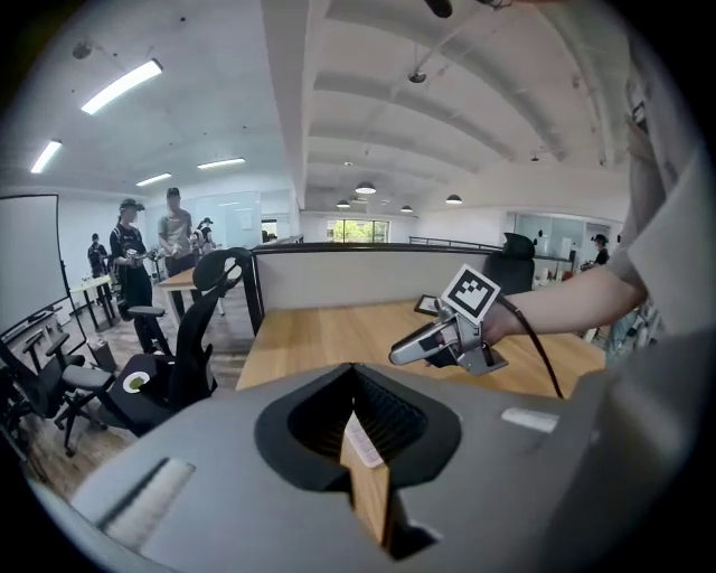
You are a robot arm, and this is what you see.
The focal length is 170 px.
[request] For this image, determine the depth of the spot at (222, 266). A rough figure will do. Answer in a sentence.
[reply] Measured from the camera, the spot at (222, 266) is 20 inches away.
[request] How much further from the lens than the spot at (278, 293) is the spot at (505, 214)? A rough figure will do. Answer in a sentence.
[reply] The spot at (505, 214) is more remote from the camera than the spot at (278, 293) by 158 inches.
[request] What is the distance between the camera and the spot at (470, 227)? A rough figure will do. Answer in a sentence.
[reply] Seen from the camera, the spot at (470, 227) lies at a depth of 230 inches.
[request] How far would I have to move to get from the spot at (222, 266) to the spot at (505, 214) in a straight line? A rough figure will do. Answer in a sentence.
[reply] The straight-line distance between the spot at (222, 266) and the spot at (505, 214) is 303 inches.
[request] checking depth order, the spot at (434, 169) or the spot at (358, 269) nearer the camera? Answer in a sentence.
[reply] Between the spot at (434, 169) and the spot at (358, 269), the one more in the foreground is the spot at (358, 269).
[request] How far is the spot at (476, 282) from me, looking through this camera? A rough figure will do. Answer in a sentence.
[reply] The depth of the spot at (476, 282) is 8 inches.
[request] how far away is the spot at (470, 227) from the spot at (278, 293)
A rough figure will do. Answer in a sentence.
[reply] The distance of the spot at (278, 293) from the spot at (470, 227) is about 297 inches.
